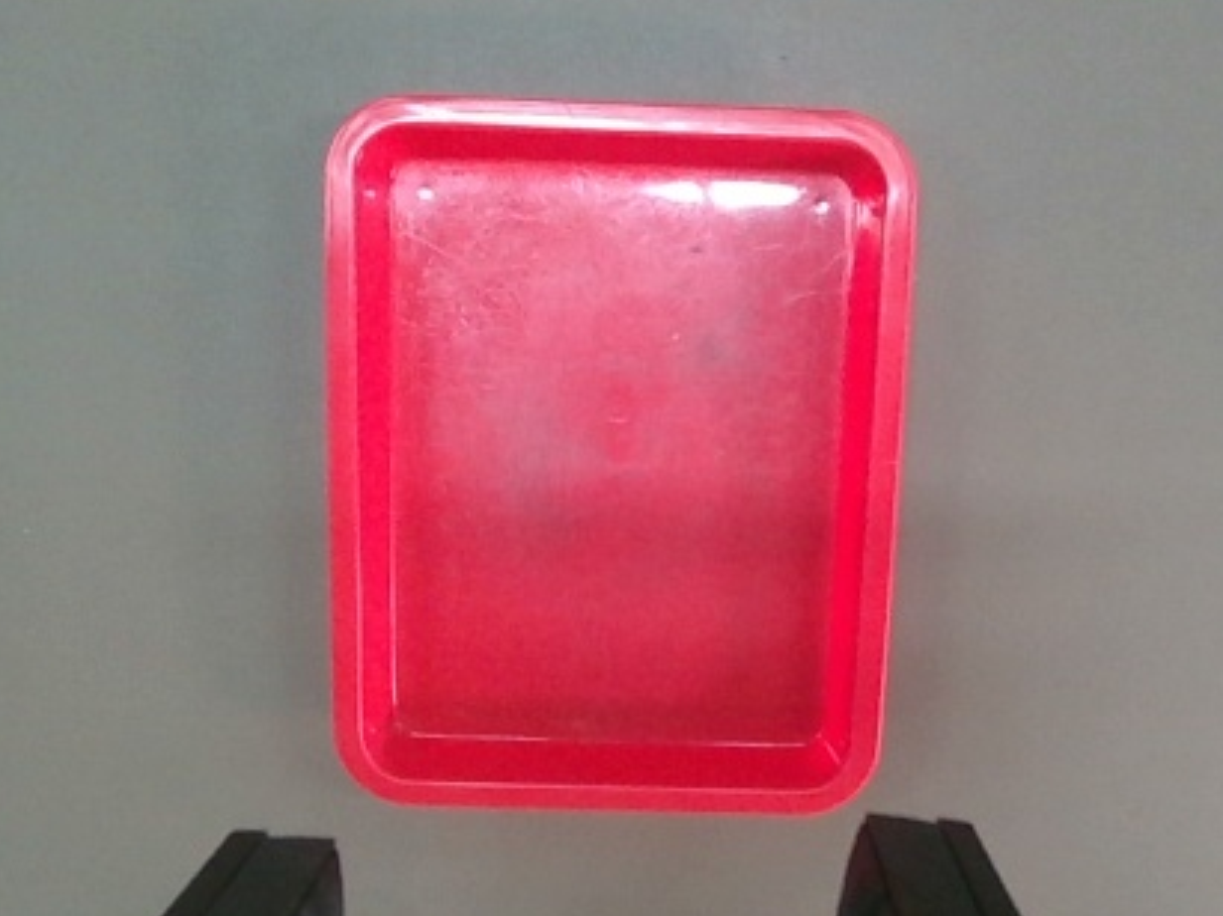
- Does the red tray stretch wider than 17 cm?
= Yep.
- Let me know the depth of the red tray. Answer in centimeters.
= 55.0
